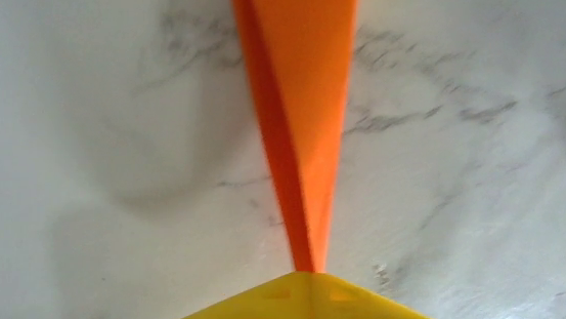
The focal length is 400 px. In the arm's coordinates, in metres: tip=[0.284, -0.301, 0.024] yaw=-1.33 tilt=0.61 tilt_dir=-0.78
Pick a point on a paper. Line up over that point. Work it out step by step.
Paper: pixel (302, 80)
Going straight down, the gripper lands at: (275, 265)
Offset right in the picture ≈ 0.007 m
Offset up in the picture ≈ 0.050 m
Picture right, in the arm's axes = (cos(yaw), sin(yaw)) = (cos(-1.33), sin(-1.33)) = (0.238, -0.971)
Picture up, in the arm's axes = (-sin(yaw), cos(yaw)) = (0.971, 0.238)
Move = offset right · picture right + offset up · picture up = 0.007 · (0.238, -0.971) + 0.050 · (0.971, 0.238) = (0.050, 0.005) m
Goal = tip + move = (0.284, -0.301) + (0.050, 0.005) = (0.334, -0.296) m
Length of the move = √(0.050² + 0.005²) = 0.050 m
Already lined up (within 0.02 m)? 0.050 ≥ 0.02, so no
